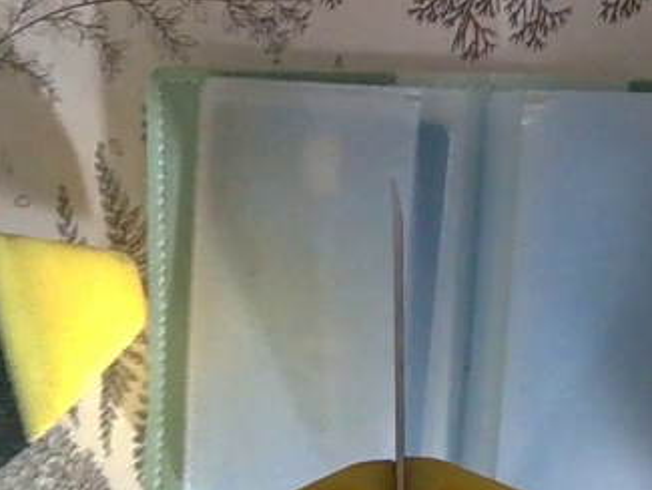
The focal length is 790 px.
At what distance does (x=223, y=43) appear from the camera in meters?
0.172

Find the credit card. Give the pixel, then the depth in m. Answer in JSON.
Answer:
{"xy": [398, 326], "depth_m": 0.144}

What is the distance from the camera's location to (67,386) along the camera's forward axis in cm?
13.8

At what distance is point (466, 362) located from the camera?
13.6 centimetres

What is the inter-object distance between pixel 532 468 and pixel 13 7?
0.174 metres

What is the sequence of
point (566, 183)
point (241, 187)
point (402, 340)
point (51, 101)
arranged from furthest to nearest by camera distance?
point (51, 101) > point (241, 187) > point (402, 340) > point (566, 183)

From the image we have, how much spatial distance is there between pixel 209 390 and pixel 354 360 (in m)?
0.041

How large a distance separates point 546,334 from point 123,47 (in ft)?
0.398

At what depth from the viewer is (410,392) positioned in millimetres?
144

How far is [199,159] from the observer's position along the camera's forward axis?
0.178 m

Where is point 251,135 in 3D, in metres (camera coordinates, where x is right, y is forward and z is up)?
(-0.016, 0.169, 0.023)

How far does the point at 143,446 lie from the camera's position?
19.8cm

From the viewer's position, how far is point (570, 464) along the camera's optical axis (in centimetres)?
12.7

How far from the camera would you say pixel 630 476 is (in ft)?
0.405

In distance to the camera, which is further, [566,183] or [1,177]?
[1,177]

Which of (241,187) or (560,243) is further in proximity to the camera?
(241,187)

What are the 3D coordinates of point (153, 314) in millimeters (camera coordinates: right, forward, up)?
(-40, 189, -16)

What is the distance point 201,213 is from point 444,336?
66 millimetres
